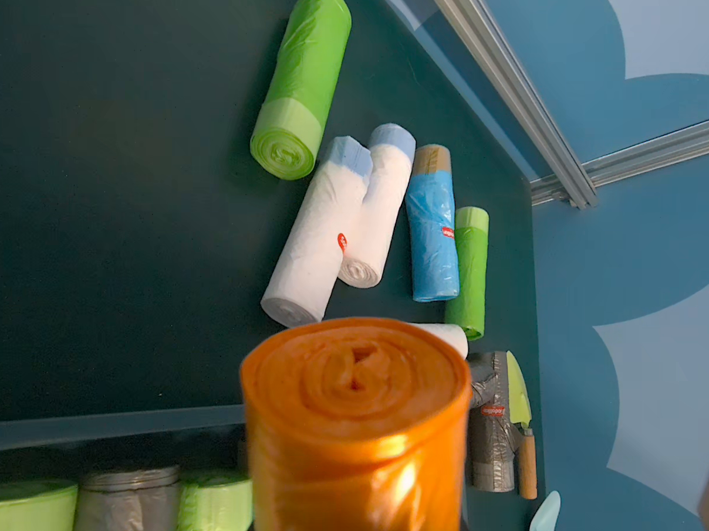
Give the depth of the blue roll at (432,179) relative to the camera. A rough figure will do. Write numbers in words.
Thirty-eight centimetres
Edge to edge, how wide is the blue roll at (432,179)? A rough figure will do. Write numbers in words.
Four centimetres
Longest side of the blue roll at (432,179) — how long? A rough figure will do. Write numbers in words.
Fourteen centimetres
